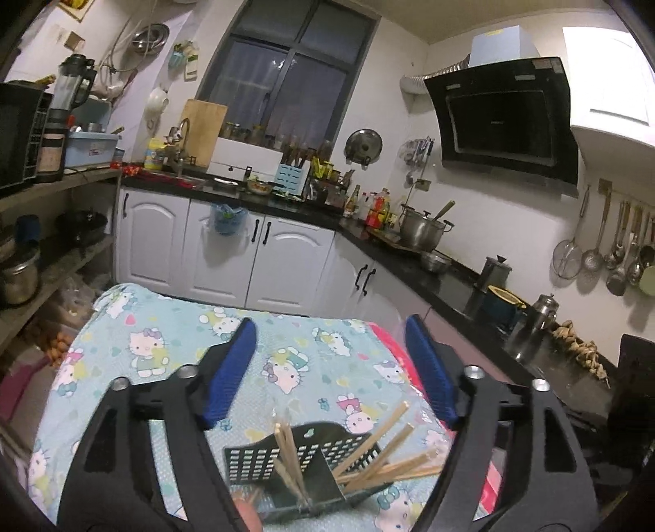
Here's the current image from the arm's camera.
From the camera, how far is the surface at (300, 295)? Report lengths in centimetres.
~153.4cm
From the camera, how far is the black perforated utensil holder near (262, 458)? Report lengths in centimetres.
~20.2cm
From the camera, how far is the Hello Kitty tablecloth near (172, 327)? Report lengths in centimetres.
~45.9cm
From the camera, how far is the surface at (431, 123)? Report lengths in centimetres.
~160.8cm
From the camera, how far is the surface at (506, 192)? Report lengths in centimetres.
~102.0cm
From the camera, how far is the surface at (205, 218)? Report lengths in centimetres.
~118.2cm
